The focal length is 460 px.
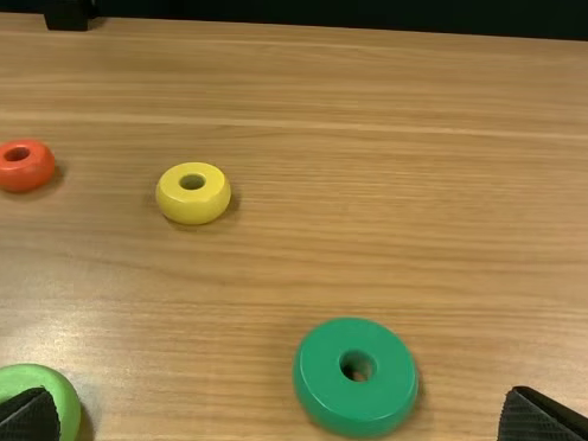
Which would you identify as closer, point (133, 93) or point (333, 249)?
point (333, 249)

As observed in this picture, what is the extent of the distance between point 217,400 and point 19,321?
4.59 inches

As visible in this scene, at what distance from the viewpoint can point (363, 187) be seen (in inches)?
13.39

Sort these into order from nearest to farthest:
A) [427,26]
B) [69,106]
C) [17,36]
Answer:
1. [69,106]
2. [17,36]
3. [427,26]

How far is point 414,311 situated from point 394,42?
38.6 centimetres

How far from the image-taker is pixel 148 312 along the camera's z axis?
0.24 meters

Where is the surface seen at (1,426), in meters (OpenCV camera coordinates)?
(-0.050, 0.035, 0.074)

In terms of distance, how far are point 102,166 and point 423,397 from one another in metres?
0.27

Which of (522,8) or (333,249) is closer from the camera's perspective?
(333,249)

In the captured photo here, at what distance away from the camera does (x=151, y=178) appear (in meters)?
0.33

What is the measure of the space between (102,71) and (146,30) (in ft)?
0.36

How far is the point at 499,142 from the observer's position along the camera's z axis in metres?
0.40

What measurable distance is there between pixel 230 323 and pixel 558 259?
213 mm

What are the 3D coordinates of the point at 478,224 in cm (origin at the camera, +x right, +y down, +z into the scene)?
(12.5, 0.3, 31.7)

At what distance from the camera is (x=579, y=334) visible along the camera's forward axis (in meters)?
0.26

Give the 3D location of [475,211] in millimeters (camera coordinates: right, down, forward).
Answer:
(127, -6, 328)

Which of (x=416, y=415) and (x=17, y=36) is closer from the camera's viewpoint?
(x=416, y=415)

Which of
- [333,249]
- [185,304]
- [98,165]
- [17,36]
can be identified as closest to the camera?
[185,304]

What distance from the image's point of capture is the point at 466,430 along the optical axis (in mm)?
209

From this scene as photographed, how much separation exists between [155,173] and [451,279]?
0.22 meters

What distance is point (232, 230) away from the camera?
0.30 m

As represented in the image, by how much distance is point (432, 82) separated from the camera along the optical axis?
1.553 ft

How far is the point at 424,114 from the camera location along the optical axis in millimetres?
425
